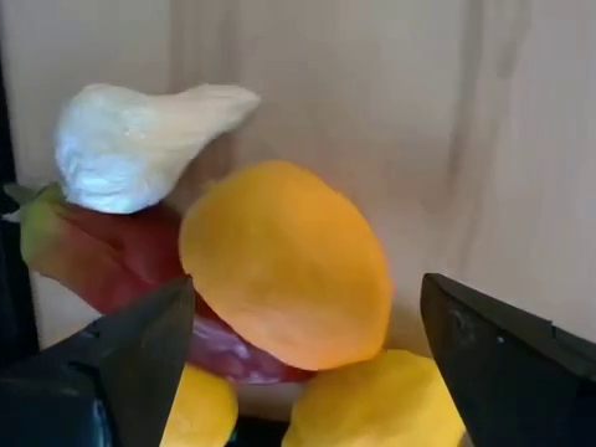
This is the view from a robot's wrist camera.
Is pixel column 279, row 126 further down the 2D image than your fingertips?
no
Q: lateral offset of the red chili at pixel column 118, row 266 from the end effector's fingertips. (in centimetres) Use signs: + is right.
-6.4
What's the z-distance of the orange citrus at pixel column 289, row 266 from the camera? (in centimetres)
11.4
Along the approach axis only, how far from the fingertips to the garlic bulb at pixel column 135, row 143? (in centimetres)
2.5
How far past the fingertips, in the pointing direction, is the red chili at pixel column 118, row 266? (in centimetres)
2.6
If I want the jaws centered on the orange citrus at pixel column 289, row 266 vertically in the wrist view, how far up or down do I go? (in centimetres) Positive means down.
-0.4
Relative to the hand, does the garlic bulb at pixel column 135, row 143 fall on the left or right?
left
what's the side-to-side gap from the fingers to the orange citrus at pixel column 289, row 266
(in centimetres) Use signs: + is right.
-0.7
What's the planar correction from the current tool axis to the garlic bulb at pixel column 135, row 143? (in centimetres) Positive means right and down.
-5.3, -3.5
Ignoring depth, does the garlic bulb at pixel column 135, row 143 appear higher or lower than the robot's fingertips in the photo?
higher
